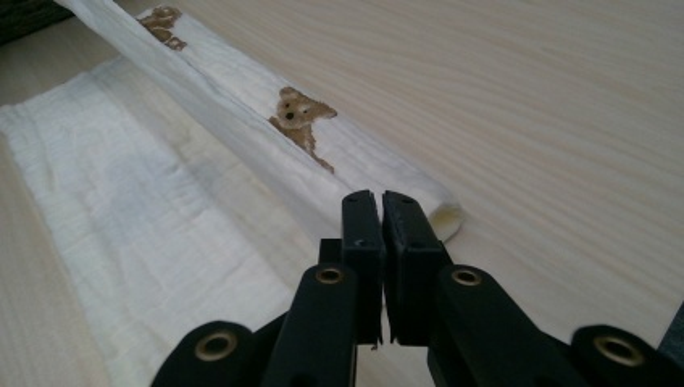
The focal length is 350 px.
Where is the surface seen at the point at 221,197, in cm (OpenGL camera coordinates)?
(-6.7, -0.2, -19.7)

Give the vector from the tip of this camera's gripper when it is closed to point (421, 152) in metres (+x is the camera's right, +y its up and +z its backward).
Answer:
(0.038, 0.030, -0.092)

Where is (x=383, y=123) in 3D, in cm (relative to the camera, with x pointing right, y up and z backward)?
(2.6, 4.4, -22.1)

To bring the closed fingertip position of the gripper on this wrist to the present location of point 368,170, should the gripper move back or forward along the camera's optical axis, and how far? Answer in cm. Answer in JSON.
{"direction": "forward", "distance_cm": 7.1}

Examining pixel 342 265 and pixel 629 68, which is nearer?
pixel 342 265

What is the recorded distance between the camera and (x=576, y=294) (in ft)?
0.490

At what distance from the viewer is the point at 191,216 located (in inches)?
7.53

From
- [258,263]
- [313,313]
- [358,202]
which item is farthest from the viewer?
[258,263]

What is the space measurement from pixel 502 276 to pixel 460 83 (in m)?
0.139

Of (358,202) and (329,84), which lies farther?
(329,84)

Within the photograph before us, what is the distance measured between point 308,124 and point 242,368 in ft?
0.547

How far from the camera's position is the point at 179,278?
17.0 cm

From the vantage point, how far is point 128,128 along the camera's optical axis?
0.788ft

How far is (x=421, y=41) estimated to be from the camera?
0.890 feet

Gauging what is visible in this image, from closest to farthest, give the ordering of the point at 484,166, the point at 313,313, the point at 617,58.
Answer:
the point at 313,313
the point at 484,166
the point at 617,58

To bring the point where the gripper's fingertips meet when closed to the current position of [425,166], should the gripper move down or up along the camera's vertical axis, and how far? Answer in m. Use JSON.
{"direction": "up", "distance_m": 0.021}

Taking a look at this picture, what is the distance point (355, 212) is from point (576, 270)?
0.392 ft

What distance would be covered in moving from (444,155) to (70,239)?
213 millimetres

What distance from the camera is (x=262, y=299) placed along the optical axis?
16.0 centimetres

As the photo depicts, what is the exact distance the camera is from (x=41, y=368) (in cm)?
15.1

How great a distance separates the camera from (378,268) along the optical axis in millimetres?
79

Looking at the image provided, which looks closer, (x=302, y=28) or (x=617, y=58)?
(x=617, y=58)

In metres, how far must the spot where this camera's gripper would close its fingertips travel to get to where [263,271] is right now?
0.079

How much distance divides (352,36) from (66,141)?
0.727 feet

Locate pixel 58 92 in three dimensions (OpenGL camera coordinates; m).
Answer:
(-0.222, 0.079, -0.274)

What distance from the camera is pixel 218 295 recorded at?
163 millimetres

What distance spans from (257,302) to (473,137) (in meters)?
0.151
